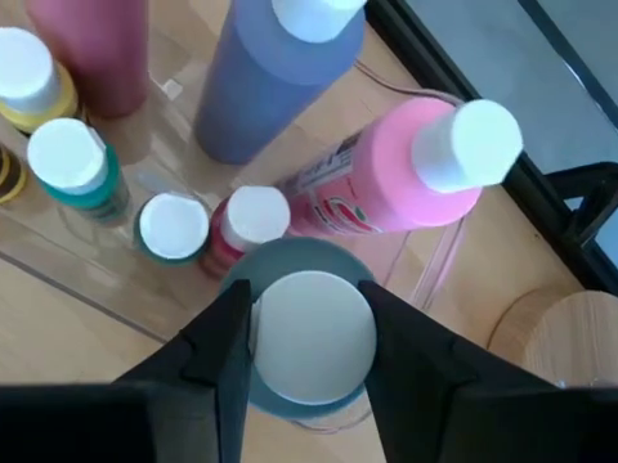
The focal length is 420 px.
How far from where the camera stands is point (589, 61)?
1.638 meters

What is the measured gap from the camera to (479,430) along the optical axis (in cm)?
5.6

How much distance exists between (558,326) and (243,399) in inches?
12.10

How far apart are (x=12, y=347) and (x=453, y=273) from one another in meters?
0.302

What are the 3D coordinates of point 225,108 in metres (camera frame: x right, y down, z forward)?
(-0.038, -0.055, 0.185)

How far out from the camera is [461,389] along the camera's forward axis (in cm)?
6.1

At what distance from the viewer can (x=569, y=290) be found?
0.364 metres

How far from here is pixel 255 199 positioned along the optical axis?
16.9 cm

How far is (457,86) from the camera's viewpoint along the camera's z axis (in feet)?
1.067

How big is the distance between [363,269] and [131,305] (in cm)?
18.7

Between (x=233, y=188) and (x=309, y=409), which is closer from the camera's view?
(x=309, y=409)

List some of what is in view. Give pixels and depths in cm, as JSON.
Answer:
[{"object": "white-capped grey bottle", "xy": [307, 338], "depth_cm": 9.0}]

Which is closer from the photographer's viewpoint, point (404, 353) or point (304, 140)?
point (404, 353)

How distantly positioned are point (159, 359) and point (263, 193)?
0.114m

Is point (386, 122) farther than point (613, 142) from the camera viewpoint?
No

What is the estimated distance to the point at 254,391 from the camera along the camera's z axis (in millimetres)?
95

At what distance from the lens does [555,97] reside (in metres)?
1.572

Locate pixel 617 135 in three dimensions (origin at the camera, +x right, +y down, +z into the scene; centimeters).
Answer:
(114.0, -35.7, 166.7)
